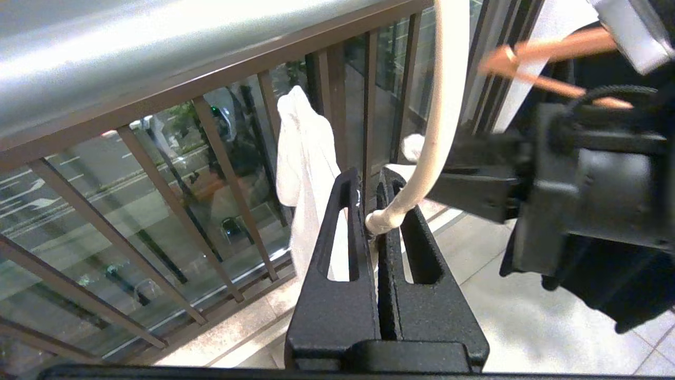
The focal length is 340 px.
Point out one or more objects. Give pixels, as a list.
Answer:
- white wire hanger (441, 116)

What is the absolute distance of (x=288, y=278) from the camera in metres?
1.151

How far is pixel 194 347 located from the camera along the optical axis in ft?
3.459

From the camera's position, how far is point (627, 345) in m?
1.179

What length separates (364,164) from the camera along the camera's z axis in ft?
3.412

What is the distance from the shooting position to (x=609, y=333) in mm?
1199

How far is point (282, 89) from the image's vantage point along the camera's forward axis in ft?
2.453

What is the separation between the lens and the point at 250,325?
1089 mm

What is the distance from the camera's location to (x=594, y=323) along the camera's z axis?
48.51 inches

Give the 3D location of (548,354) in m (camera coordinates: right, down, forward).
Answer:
(0.725, 0.550, 1.182)

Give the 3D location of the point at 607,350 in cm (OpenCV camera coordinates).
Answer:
(92.3, 53.4, 117.6)
